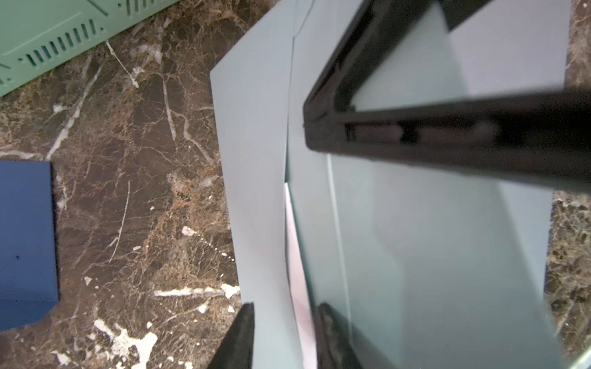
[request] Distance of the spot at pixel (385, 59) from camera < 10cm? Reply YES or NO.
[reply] YES
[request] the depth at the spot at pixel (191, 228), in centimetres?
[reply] 18.1cm
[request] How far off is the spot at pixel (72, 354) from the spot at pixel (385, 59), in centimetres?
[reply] 30.2cm
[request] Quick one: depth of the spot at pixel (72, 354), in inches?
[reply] 7.3in
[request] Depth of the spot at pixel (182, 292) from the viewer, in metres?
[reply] 0.184m
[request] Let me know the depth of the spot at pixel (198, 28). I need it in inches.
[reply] 6.8in
